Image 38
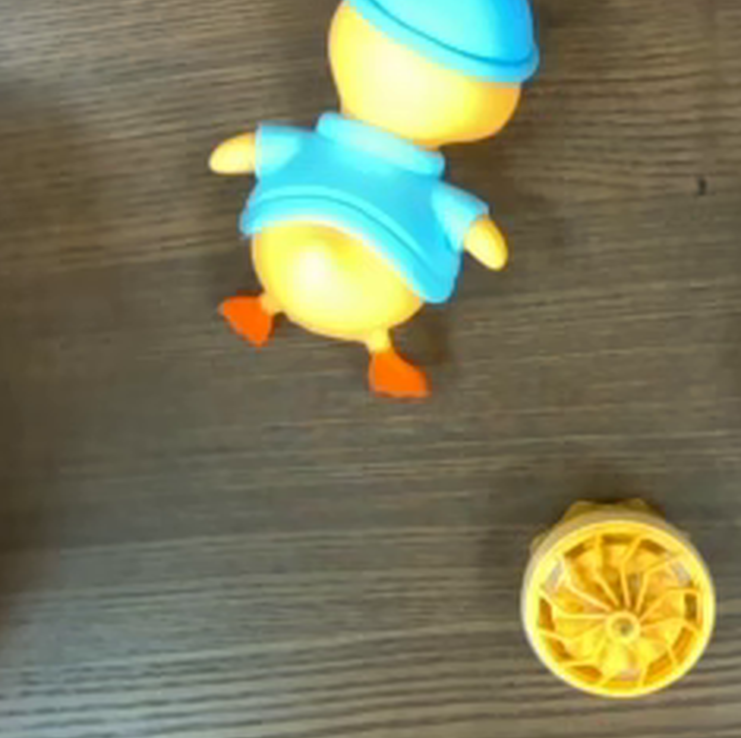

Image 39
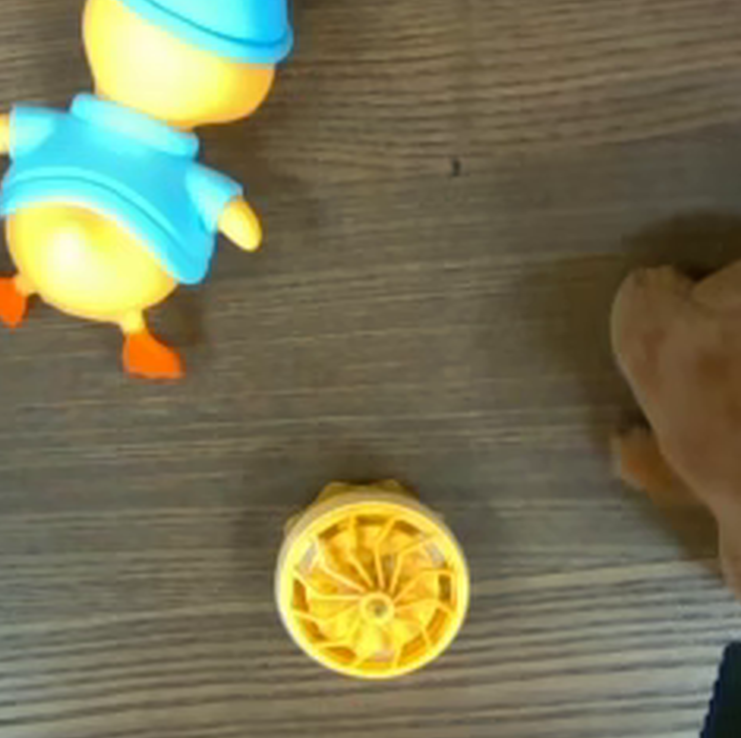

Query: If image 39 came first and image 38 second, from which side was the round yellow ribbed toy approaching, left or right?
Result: left
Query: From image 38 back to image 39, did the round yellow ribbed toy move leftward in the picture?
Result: yes
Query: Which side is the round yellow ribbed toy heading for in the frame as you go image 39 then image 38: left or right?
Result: right
